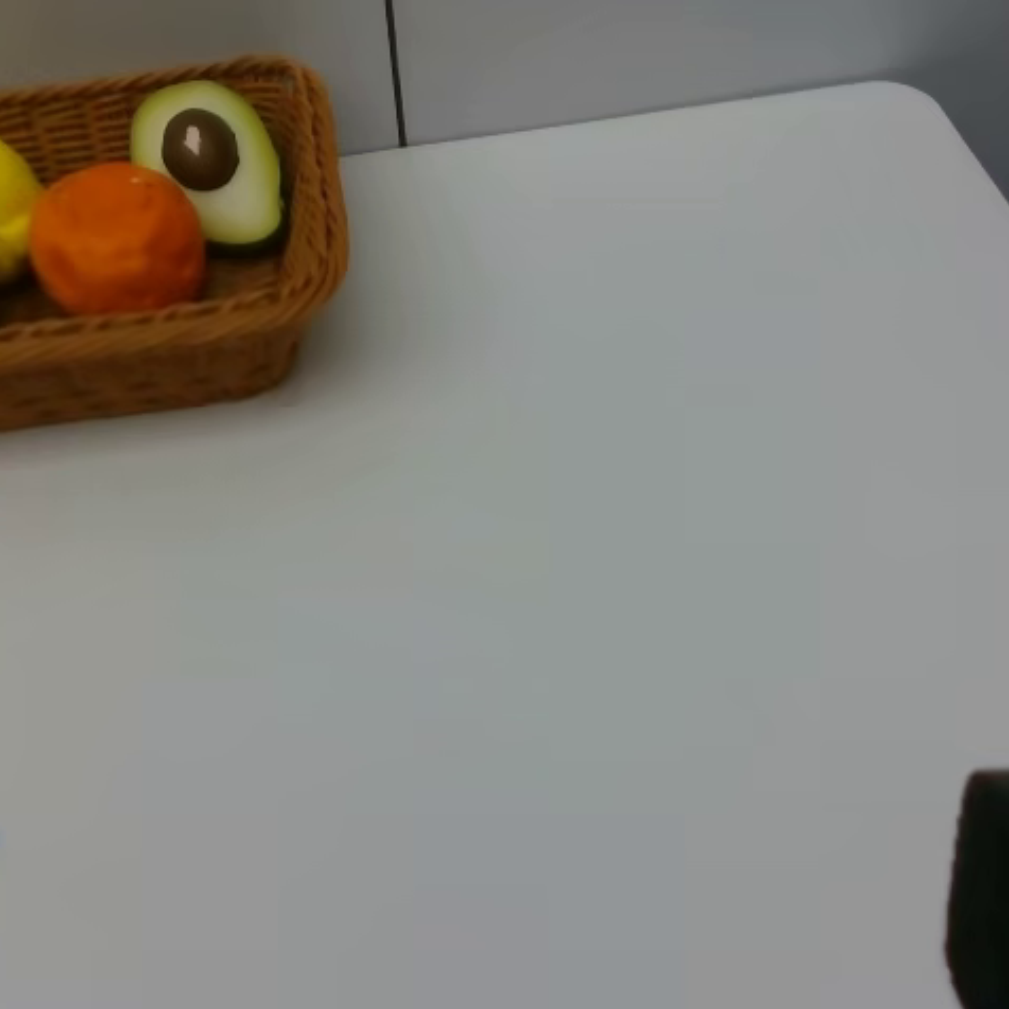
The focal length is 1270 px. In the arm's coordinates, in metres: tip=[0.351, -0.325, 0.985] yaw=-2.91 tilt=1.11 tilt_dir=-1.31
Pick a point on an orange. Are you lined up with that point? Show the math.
Orange: pixel (119, 244)
Spot straight below the gripper: below the image
Error right in the image ≈ -0.132 m
Error up in the image ≈ 0.366 m
Image right, in the arm's axes = (cos(yaw), sin(yaw)) = (cos(-2.91), sin(-2.91)) = (-0.973, -0.230)
Image up, in the arm's axes = (-sin(yaw), cos(yaw)) = (0.230, -0.973)
Move = error right · image right + error up · image up = -0.132 · (-0.973, -0.230) + 0.366 · (0.230, -0.973) = (0.213, -0.326) m
New position = tip + move = (0.351, -0.325) + (0.213, -0.326) = (0.564, -0.651) m
Distance to move = √(0.213² + (-0.326)²) = 0.389 m
Lined up (within 0.02 m)? 0.389 ≥ 0.02, so no
